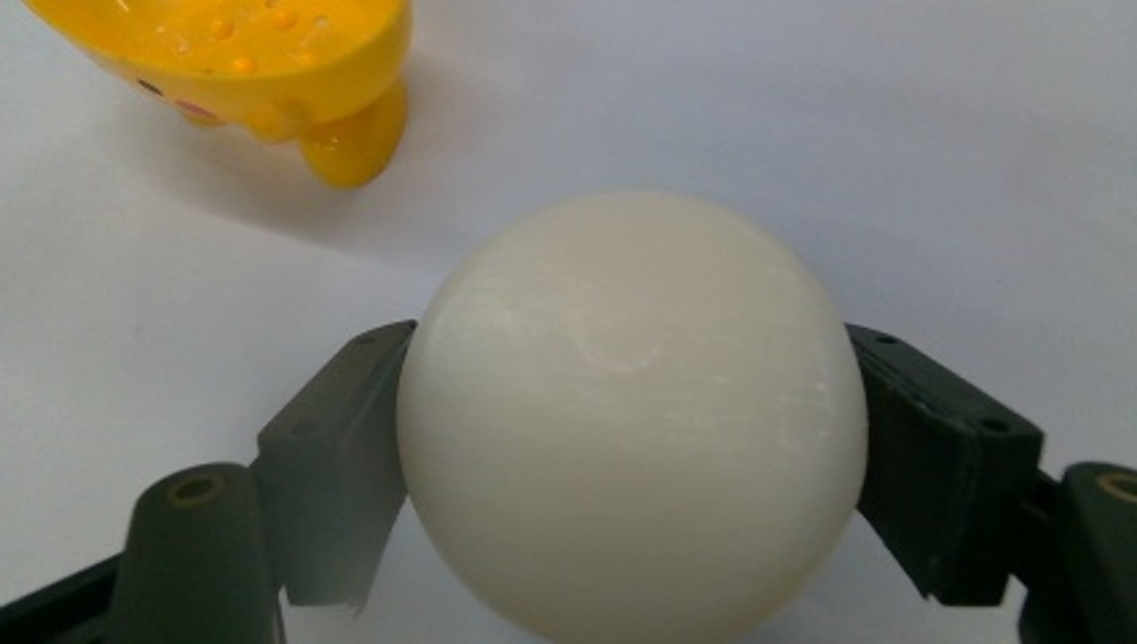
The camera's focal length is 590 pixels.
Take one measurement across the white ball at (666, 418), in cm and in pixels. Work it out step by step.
Physical span: about 6.3 cm
Edges: (400, 418), (864, 418)
Apparent span = 864 - 400 = 464 px
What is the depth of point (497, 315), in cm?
7.7
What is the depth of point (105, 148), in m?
0.206
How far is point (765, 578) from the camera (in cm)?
7.0
